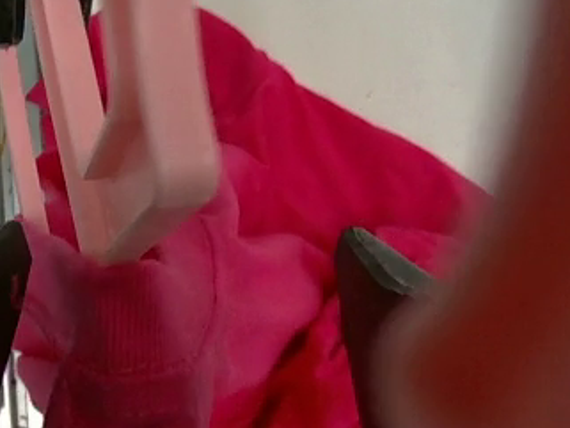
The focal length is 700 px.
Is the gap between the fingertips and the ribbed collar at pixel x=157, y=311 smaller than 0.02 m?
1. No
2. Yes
1. No
